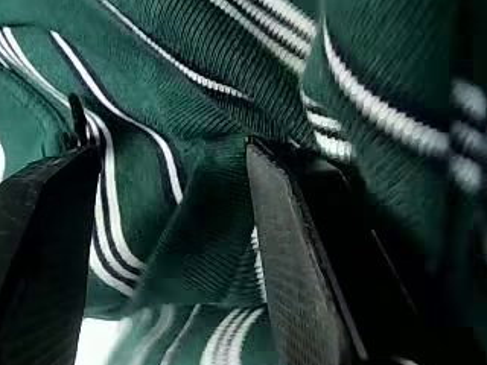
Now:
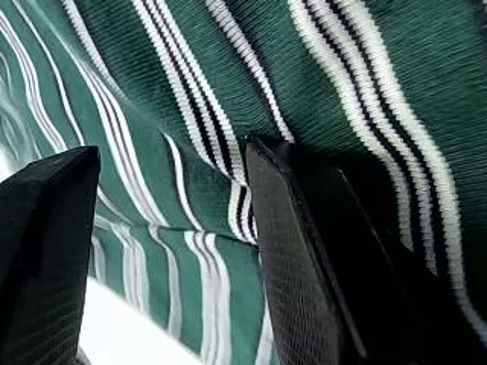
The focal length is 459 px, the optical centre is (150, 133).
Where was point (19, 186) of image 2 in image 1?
on the gripper
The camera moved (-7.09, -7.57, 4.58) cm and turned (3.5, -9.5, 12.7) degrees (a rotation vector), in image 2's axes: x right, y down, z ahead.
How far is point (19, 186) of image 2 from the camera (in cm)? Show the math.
Same point in image 1: it moves with the camera, so can't triangulate
Estimated depth ≈ 7.4 cm
